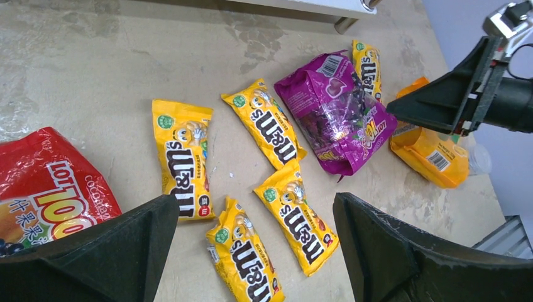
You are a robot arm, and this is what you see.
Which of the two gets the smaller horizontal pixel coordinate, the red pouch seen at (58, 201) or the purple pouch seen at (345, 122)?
the red pouch
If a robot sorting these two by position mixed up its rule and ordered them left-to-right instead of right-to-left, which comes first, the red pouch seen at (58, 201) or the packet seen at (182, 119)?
the red pouch
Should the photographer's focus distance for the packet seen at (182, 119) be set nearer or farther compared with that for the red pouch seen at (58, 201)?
farther
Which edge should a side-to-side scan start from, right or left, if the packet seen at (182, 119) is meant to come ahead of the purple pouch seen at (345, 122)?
left
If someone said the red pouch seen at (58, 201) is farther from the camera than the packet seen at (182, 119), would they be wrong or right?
wrong
